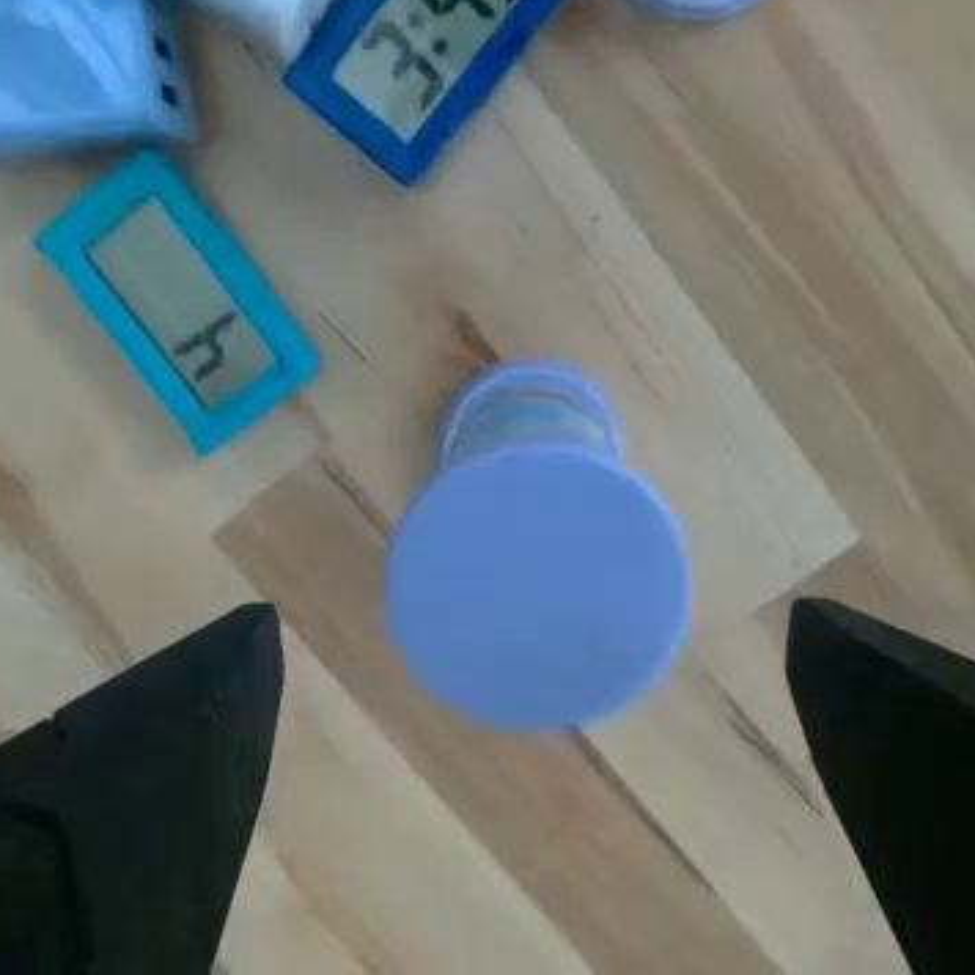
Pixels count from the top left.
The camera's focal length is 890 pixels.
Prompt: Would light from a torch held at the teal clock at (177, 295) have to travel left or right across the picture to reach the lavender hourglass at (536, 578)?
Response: right

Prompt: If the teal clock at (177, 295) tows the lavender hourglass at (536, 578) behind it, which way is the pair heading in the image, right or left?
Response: left

